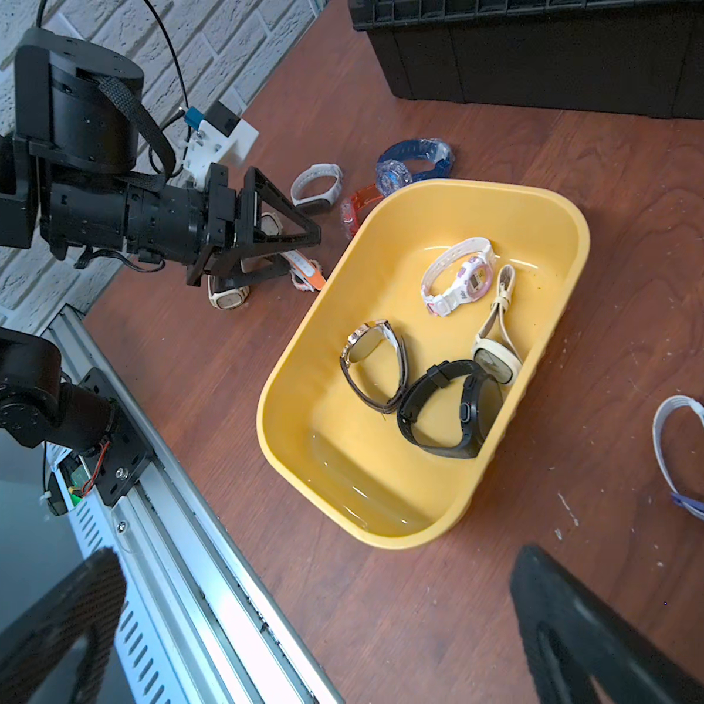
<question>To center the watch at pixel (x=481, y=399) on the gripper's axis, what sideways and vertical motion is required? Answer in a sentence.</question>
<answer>The alignment correction needed for the watch at pixel (x=481, y=399) in the gripper's own frame is 3.9 inches to the right and 2.0 inches down.</answer>
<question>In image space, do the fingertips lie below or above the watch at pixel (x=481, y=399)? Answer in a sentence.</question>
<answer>The fingertips appear below the watch at pixel (x=481, y=399) in the photo.</answer>
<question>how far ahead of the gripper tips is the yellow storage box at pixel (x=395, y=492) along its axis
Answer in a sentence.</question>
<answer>The yellow storage box at pixel (x=395, y=492) is 5.9 inches ahead.</answer>
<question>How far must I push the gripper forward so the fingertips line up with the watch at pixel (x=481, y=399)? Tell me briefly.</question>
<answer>5.8 inches in the pointing direction.</answer>
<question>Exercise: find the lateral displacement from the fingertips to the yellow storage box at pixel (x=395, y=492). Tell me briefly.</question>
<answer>Approximately 2.0 inches to the right.</answer>
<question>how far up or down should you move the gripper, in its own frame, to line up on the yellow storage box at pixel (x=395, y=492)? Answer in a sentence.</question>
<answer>The up/down move of the end effector in its own frame that lines it up with the yellow storage box at pixel (x=395, y=492) is 5.0 inches down.</answer>
